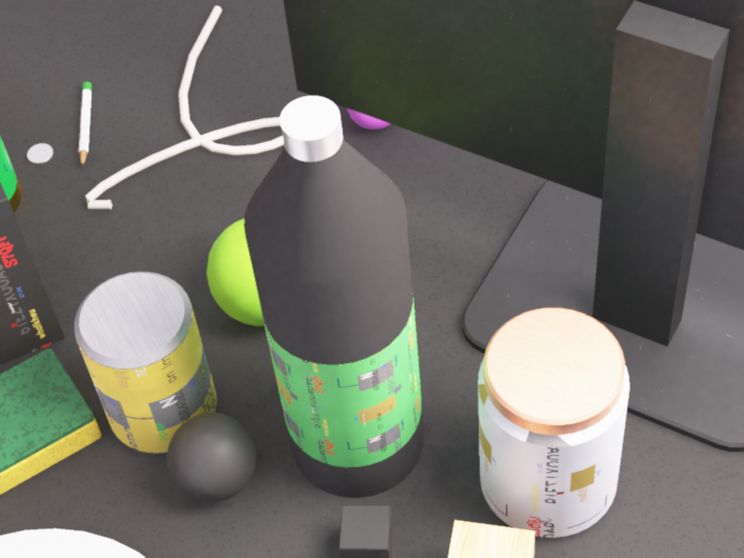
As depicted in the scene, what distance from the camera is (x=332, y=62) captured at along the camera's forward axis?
1005mm

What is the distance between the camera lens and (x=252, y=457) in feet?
3.122

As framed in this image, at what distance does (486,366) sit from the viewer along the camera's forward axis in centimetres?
85.9

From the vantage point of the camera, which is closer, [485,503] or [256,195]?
[256,195]

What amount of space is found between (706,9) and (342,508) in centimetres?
37.0

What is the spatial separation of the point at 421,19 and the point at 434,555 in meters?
0.335

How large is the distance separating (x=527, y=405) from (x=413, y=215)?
0.969 ft

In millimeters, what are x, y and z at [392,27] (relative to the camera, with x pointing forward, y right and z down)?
(947, 13, -159)

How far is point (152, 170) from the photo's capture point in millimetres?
1151

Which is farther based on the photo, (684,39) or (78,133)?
(78,133)

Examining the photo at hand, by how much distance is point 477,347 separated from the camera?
1026 millimetres

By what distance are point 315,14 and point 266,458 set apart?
29.3cm

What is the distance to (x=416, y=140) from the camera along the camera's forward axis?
1.151 meters

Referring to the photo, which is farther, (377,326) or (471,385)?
(471,385)

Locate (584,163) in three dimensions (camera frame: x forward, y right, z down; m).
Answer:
(0.953, 0.135, -0.074)

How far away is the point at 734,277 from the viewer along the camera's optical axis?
1.040 meters

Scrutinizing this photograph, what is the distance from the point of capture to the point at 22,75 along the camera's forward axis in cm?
122.3

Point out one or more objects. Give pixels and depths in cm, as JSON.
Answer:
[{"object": "bottle", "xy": [338, 306], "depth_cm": 80.1}]
